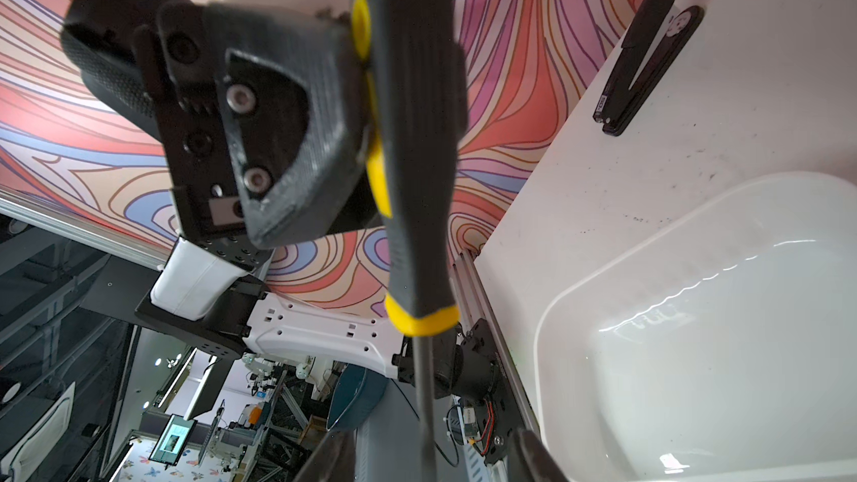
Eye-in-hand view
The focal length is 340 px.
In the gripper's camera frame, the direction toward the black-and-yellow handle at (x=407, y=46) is up.
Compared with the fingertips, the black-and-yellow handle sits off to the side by 0.6 cm to the left.
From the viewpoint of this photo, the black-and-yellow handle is 5.9 cm away.
